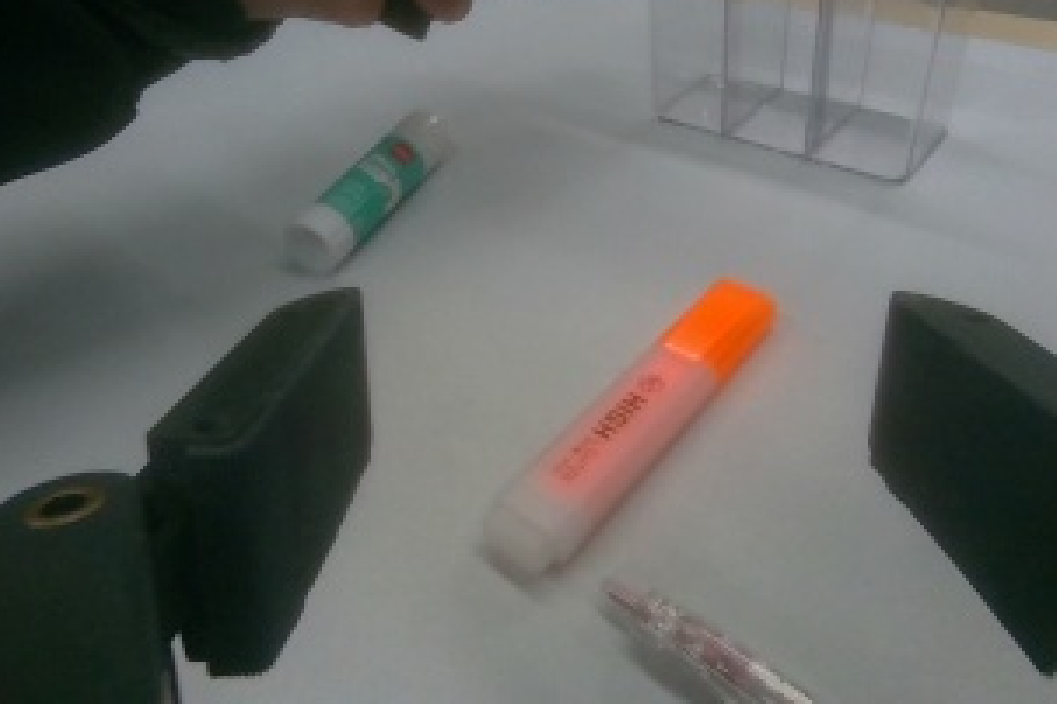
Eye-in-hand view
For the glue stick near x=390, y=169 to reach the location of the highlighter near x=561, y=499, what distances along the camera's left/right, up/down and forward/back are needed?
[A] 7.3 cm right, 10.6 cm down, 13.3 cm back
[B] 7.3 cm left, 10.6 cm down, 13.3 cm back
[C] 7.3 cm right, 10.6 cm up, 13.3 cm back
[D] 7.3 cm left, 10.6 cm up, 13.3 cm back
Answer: [A] 7.3 cm right, 10.6 cm down, 13.3 cm back
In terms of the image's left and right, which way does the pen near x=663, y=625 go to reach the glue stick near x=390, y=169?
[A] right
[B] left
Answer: [B] left
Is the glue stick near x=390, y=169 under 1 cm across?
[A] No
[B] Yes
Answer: [A] No
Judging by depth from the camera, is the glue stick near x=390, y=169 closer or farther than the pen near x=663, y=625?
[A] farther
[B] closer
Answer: [A] farther
